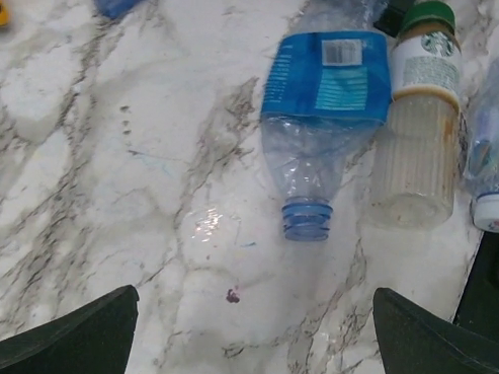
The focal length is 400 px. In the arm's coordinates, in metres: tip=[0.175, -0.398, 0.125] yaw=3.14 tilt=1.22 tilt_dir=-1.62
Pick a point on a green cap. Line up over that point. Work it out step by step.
Green cap: pixel (434, 14)
Going straight down, the gripper lands at: (238, 334)
Offset right in the image: about 0.131 m
Offset up in the image: about 0.221 m
Image right, in the arm's axes = (cos(yaw), sin(yaw)) = (cos(3.14), sin(3.14)) = (-1.000, 0.002)
Image up, in the arm's axes = (-sin(yaw), cos(yaw)) = (-0.002, -1.000)
Move = offset right * image right + offset up * image up = 0.131 * (-1.000, 0.002) + 0.221 * (-0.002, -1.000) = (-0.131, -0.221) m
Goal = tip + move = (0.175, -0.398) + (-0.131, -0.221) = (0.044, -0.619) m
Distance to move = sqrt((-0.131)^2 + (-0.221)^2) = 0.257 m
Lined up already (within 0.02 m)? 0.257 >= 0.02, so no
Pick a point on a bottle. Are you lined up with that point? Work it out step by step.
Bottle: pixel (416, 153)
Going straight down, the gripper lands at: (238, 334)
Offset right in the image: about 0.106 m
Offset up in the image: about 0.107 m
Image right, in the arm's axes = (cos(yaw), sin(yaw)) = (cos(3.14), sin(3.14)) = (-1.000, 0.002)
Image up, in the arm's axes = (-sin(yaw), cos(yaw)) = (-0.002, -1.000)
Move = offset right * image right + offset up * image up = 0.106 * (-1.000, 0.002) + 0.107 * (-0.002, -1.000) = (-0.106, -0.107) m
Goal = tip + move = (0.175, -0.398) + (-0.106, -0.107) = (0.069, -0.505) m
Distance to move = sqrt((-0.106)^2 + (-0.107)^2) = 0.151 m
Lined up (within 0.02 m)? 0.151 >= 0.02, so no
